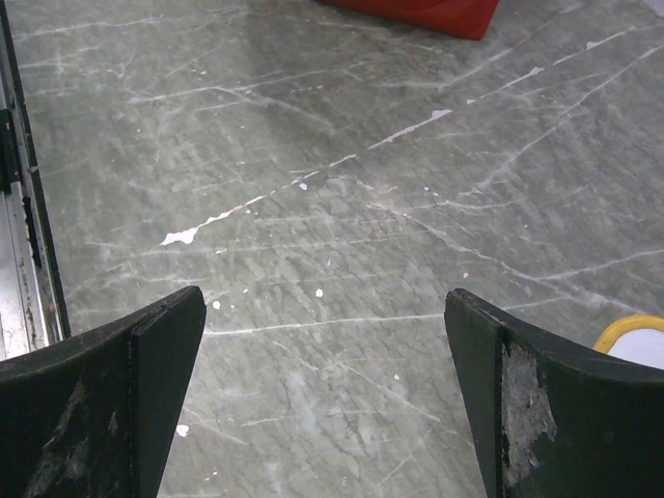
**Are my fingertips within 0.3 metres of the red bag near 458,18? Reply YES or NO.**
NO

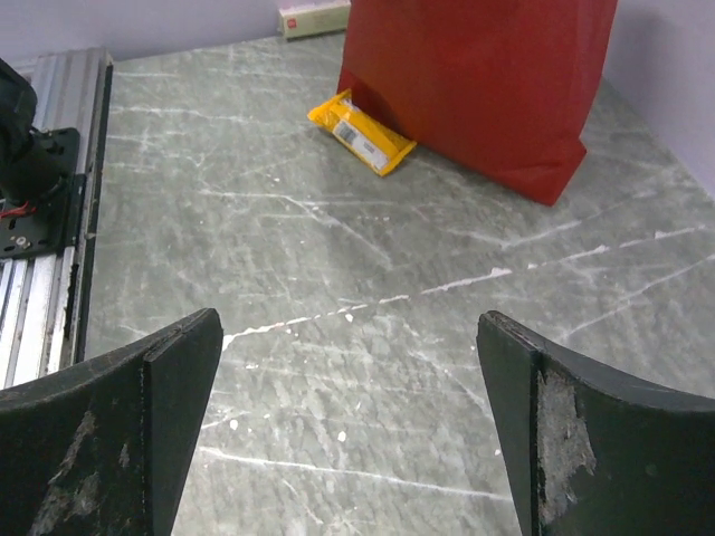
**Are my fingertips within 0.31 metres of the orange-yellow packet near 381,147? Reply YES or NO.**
NO

